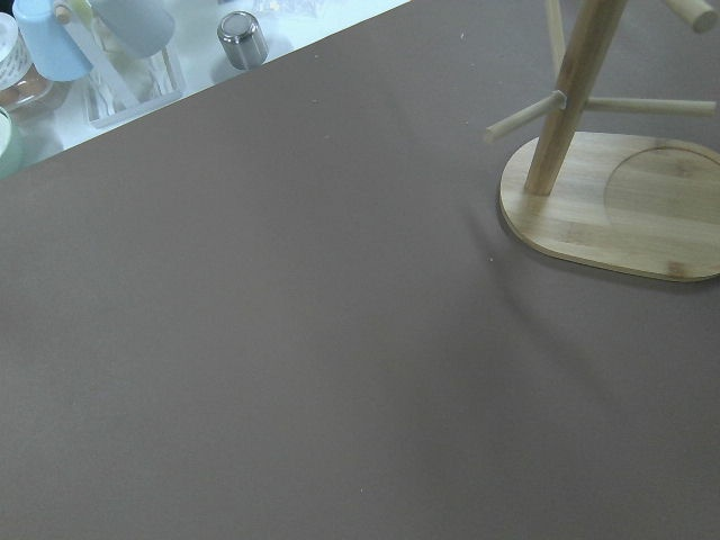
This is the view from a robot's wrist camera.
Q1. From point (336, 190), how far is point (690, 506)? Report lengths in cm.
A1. 38.7 centimetres.

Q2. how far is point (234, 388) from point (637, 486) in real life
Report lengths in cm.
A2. 32.4 centimetres.

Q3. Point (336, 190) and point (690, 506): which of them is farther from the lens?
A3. Point (336, 190).

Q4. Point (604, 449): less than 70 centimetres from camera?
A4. Yes.

